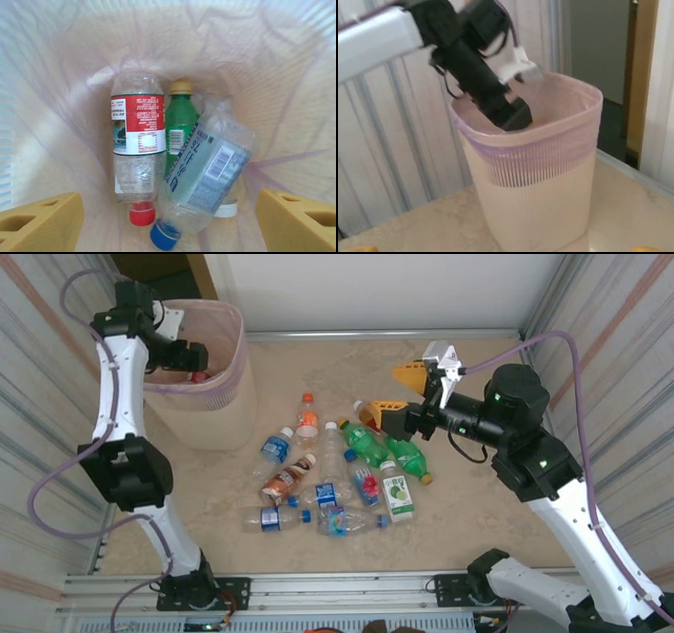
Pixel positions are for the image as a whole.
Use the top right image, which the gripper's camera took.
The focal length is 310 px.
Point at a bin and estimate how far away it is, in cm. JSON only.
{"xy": [531, 179], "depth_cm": 50.3}
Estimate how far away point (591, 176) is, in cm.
58.4
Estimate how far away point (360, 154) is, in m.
0.755
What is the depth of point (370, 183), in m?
0.796
